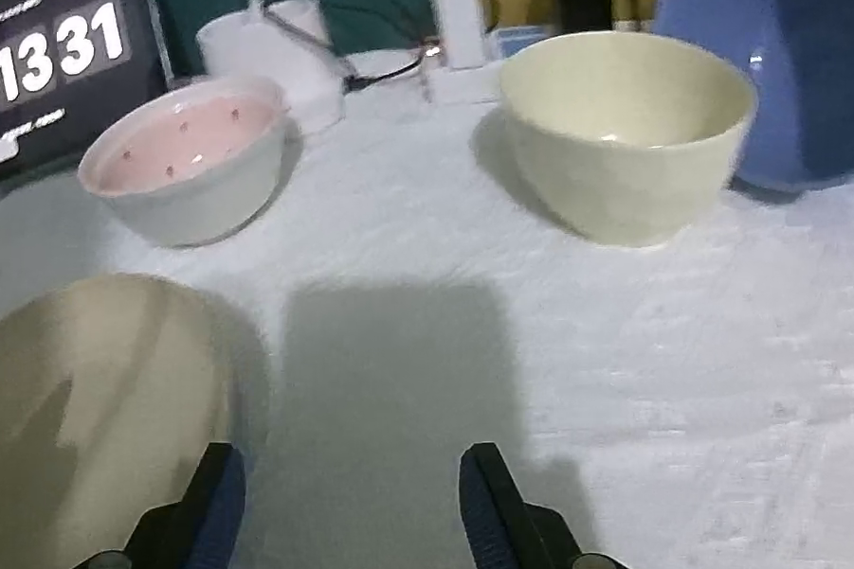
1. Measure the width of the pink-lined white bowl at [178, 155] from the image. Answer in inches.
Approximately 3.8 in
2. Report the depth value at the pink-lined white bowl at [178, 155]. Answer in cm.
Approximately 35.1 cm
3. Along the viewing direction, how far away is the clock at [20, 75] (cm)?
Approximately 39.4 cm
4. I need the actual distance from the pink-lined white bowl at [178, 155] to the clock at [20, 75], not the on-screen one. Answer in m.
Approximately 0.189 m
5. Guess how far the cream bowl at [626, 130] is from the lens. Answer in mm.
Approximately 280 mm
